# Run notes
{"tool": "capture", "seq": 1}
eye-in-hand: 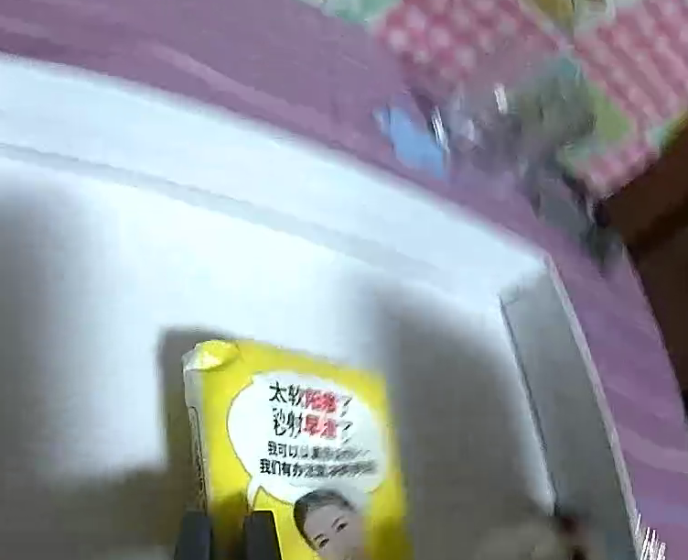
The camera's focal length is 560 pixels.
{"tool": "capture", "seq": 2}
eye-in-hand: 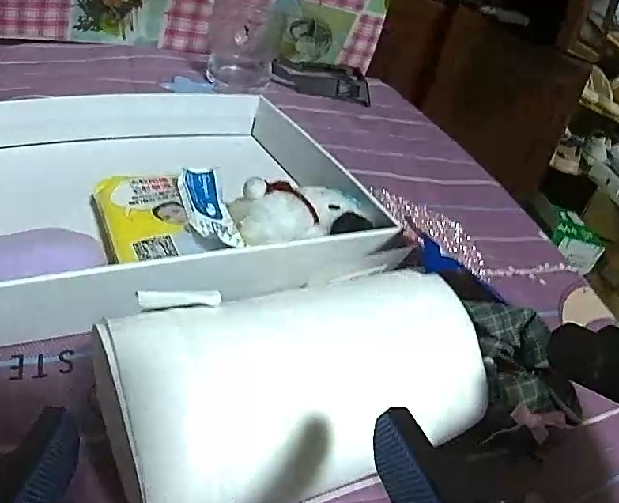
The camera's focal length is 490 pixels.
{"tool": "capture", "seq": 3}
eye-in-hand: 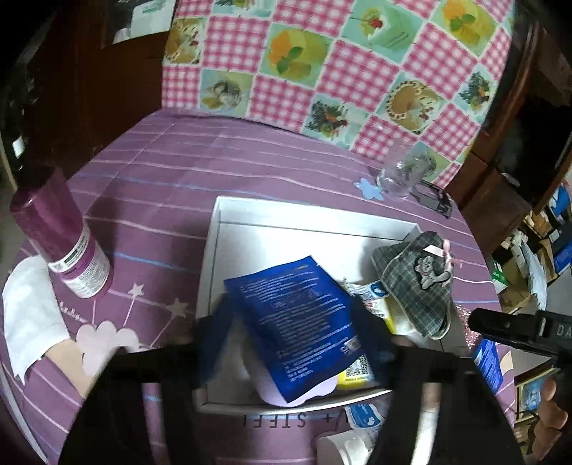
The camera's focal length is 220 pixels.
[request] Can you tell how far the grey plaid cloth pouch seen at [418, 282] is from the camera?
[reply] 0.174 metres.
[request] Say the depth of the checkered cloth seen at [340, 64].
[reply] 0.298 metres.
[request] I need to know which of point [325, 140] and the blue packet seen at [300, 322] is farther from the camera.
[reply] Point [325, 140].
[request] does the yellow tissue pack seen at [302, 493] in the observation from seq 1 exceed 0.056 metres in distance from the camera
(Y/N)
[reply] Y.
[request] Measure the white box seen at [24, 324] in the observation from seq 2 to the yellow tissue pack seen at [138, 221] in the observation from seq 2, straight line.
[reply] 0.084 metres.
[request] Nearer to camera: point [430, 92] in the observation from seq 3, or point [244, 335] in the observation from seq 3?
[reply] Point [244, 335] in the observation from seq 3.
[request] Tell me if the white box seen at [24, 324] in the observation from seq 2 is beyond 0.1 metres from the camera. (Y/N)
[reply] Y.
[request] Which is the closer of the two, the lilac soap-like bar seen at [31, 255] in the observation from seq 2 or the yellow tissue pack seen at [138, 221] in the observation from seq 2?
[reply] The lilac soap-like bar.
